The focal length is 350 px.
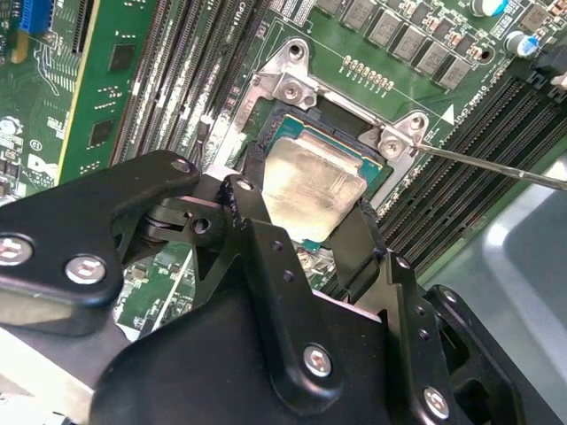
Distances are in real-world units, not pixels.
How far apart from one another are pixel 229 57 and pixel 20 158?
0.107m

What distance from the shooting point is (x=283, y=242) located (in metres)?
0.089

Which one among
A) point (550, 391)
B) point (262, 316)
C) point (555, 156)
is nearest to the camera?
point (262, 316)

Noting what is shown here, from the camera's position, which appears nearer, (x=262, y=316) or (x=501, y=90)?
(x=262, y=316)

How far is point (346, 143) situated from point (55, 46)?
0.117m

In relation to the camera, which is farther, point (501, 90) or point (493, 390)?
point (501, 90)

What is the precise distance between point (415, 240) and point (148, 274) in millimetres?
143

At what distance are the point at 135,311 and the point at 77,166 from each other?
0.115 metres

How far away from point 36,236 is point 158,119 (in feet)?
0.302

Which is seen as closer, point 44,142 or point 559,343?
point 559,343

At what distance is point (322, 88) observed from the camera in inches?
5.19

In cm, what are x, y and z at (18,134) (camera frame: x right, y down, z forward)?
(-11.4, -3.3, 15.0)

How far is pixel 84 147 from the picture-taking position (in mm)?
126

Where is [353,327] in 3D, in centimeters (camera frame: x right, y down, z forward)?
(1.7, 2.8, 8.5)

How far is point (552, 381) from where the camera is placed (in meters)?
0.118

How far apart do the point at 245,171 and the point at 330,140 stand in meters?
0.037

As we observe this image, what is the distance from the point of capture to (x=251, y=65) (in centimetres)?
13.1

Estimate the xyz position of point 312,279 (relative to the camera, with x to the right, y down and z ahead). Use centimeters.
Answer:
(1.6, 3.7, 19.0)

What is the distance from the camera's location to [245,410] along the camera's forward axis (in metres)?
0.055

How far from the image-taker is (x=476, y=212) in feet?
0.529

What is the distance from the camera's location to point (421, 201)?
0.160 metres

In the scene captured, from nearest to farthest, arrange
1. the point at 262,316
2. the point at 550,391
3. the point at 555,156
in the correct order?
the point at 262,316
the point at 550,391
the point at 555,156

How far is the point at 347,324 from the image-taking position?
3.34 inches
